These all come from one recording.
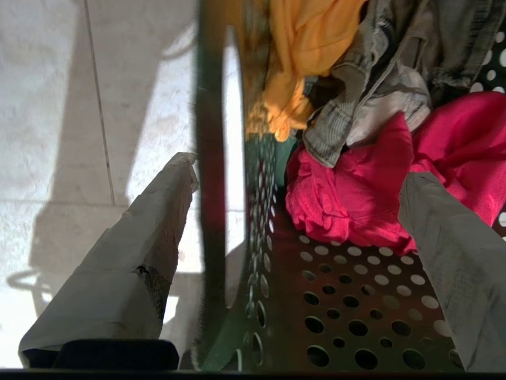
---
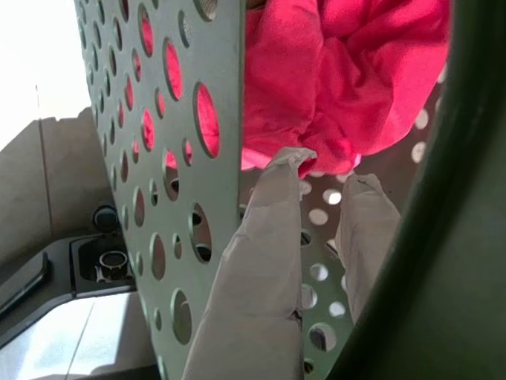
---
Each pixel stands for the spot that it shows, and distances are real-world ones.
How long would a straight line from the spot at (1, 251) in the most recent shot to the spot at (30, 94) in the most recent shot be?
About 8.2in apart.
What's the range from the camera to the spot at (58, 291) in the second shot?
Somewhere near 14.1in.
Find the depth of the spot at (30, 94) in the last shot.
Roughly 21.1in from the viewpoint.
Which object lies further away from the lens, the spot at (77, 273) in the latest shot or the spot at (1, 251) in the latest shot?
The spot at (1, 251) in the latest shot is further.
